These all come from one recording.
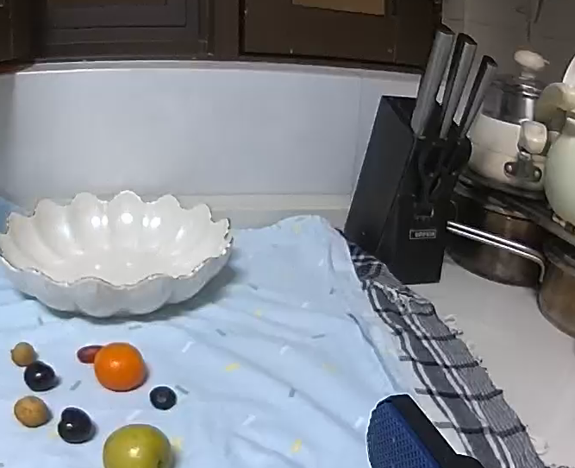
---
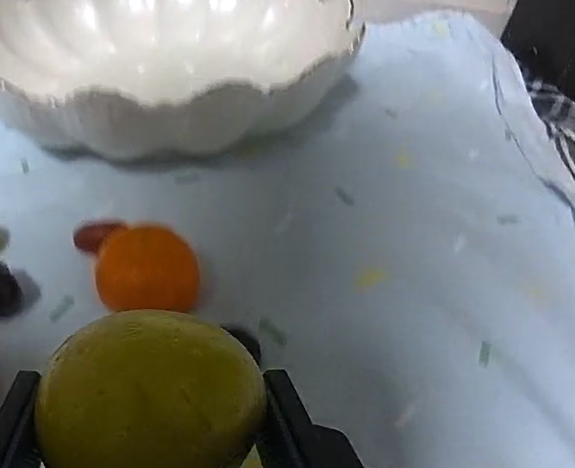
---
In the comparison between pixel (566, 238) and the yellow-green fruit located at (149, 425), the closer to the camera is the yellow-green fruit located at (149, 425).
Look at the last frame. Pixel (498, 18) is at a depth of fifty-one centimetres.
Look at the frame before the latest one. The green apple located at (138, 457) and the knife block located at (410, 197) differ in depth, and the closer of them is the green apple.
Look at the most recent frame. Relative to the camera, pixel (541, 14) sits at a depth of forty-three centimetres.
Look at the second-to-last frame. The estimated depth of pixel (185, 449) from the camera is thirty-eight centimetres.
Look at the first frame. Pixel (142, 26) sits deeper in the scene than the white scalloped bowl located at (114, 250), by twelve centimetres.
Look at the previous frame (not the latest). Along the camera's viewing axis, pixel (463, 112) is sixty-two centimetres out.
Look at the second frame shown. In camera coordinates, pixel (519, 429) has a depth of twenty centimetres.
